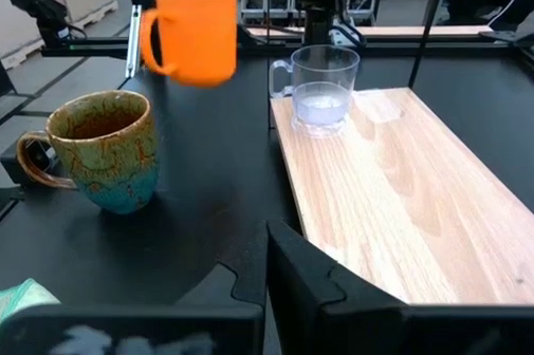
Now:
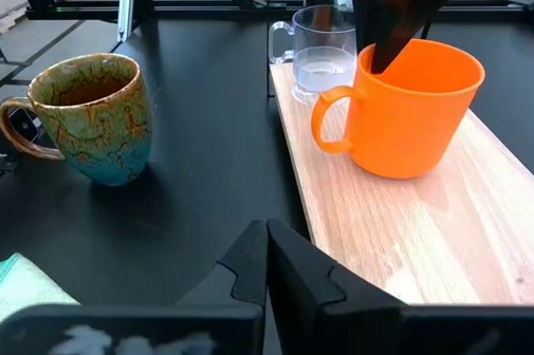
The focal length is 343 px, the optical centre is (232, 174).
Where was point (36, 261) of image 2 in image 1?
[48, 287]
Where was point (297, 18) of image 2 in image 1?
[295, 57]
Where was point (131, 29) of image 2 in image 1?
[139, 65]
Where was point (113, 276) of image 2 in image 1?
[122, 301]
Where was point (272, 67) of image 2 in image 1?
[272, 101]
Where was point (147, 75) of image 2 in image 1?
[154, 110]
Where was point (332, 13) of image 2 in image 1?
[328, 52]
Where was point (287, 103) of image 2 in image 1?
[286, 133]
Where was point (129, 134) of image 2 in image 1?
[139, 165]
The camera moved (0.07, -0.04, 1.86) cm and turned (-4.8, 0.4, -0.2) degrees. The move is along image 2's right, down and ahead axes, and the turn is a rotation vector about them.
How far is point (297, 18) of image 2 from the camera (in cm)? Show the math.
Match in image 1: (295, 57)
Lens distortion: small
Corrected for the turn = (295, 57) rotated by (4.8, -0.4, 0.2) degrees = (295, 24)
Shift in y = 24 - 18 = 6 px, too small to triangulate
Depth ≈ 34.7 cm
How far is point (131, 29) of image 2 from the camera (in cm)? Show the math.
Match in image 1: (139, 65)
Lens distortion: small
Corrected for the turn = (139, 65) rotated by (4.8, -0.4, 0.2) degrees = (134, 32)
Shift in x = 134 - 131 = 3 px, too small to triangulate
Depth ≈ 65.9 cm
